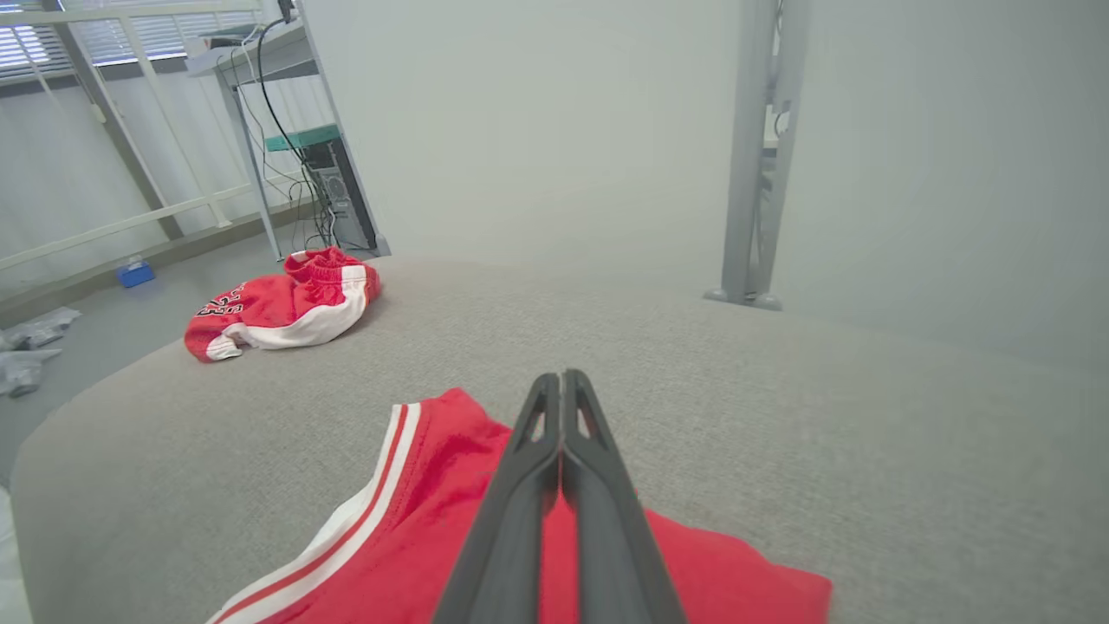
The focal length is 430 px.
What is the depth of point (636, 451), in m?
0.23
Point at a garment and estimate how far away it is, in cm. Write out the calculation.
Pixel: (287, 310)
Opposite edges: (201, 360), (366, 265)
Apparent size = √((366 - 201)² + (360 - 265)²) = 190 px
Real size ≈ 17.8 cm
Depth = focal length · real size / apparent size = 430 · 17.8 / 190 = 40.3 cm
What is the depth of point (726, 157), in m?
0.56
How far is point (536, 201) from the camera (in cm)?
79.4
